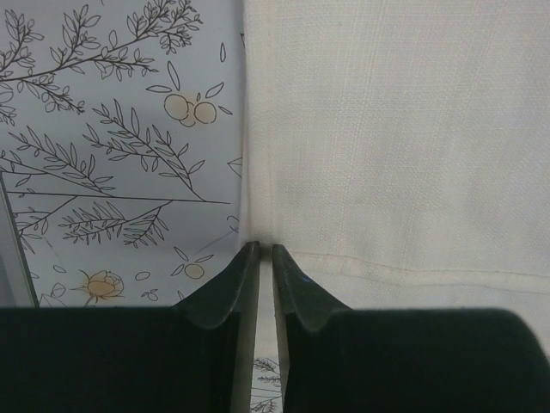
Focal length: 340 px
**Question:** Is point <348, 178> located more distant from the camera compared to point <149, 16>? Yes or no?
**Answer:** Yes.

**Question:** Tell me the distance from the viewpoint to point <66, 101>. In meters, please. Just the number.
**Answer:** 0.12

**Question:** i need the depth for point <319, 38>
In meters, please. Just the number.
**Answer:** 0.11

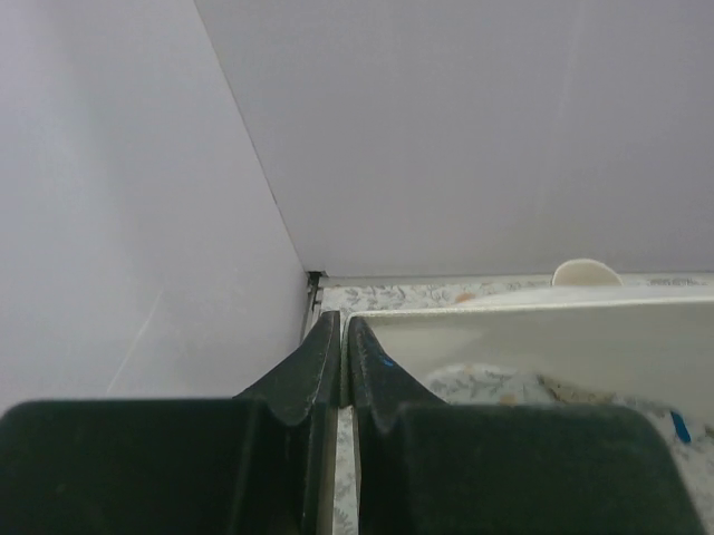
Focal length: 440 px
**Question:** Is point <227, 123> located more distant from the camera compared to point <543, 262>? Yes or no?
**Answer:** No.

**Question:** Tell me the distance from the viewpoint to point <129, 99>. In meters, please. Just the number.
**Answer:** 0.34

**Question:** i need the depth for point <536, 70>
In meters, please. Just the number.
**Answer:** 0.46

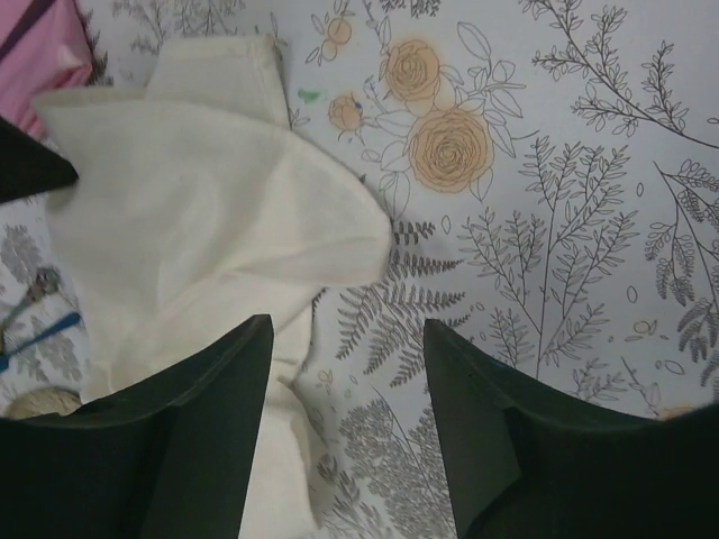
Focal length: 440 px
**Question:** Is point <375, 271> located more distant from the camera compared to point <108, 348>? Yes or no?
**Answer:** No.

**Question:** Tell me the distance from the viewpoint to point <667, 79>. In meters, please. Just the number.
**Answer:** 0.17

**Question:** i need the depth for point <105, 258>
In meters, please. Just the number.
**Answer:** 0.30

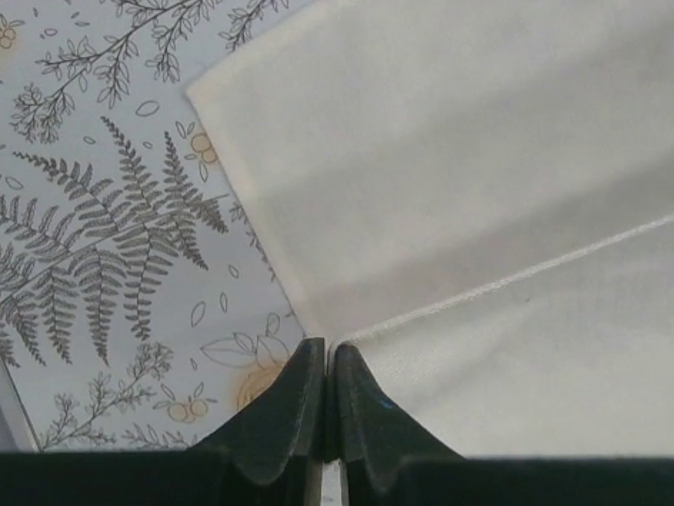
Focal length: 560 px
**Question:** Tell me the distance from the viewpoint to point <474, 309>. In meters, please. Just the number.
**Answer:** 0.23

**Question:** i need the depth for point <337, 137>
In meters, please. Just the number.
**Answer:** 0.24

